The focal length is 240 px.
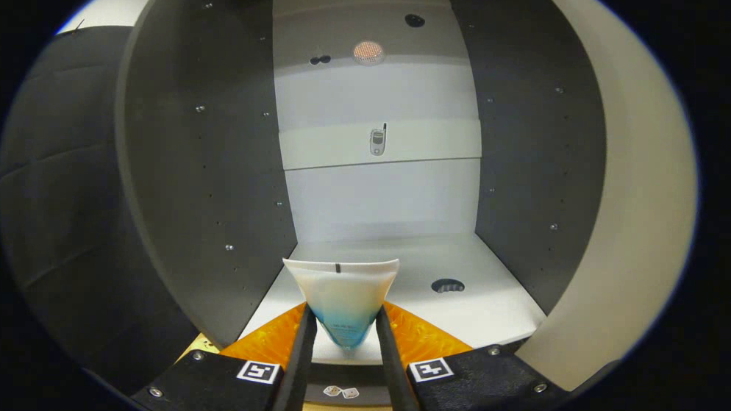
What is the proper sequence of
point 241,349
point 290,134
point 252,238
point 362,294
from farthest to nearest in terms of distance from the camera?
point 290,134
point 252,238
point 362,294
point 241,349

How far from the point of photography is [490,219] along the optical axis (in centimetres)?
35.9

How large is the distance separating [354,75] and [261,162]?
0.723 ft

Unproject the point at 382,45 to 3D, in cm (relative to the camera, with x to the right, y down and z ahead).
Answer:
(3.4, -31.1, 32.3)

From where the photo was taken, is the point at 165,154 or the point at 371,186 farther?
the point at 371,186

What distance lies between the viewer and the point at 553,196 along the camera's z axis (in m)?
0.195

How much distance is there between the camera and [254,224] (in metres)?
0.281

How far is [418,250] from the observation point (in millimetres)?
383

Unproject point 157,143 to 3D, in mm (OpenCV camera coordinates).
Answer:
(-153, -53, 123)

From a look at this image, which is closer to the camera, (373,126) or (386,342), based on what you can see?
(386,342)

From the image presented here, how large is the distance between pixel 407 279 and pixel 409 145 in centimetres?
23.5

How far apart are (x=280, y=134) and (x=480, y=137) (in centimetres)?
34.0

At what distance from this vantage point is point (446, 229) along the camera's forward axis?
1.394 ft

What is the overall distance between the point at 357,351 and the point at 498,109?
38.6 centimetres

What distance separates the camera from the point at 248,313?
23.2 centimetres

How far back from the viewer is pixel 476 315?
22.5 centimetres

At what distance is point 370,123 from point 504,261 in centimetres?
32.2

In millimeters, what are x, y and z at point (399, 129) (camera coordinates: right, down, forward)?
(56, -140, 368)

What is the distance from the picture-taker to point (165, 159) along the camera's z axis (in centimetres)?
13.4

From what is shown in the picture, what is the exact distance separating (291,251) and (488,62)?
0.481 meters

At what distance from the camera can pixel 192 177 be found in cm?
16.8

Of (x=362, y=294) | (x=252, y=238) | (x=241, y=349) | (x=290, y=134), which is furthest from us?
(x=290, y=134)

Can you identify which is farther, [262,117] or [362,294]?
[262,117]
